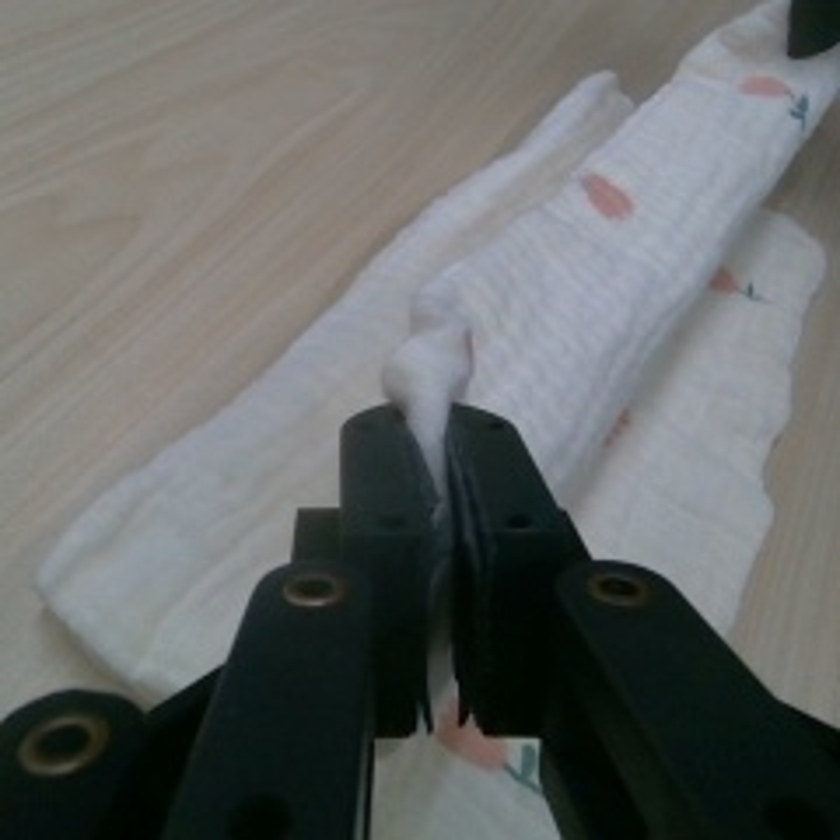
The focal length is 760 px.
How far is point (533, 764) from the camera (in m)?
0.158
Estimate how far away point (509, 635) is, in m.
0.078
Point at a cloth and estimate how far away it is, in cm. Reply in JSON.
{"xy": [155, 565], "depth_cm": 15.7}
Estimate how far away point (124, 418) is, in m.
0.182
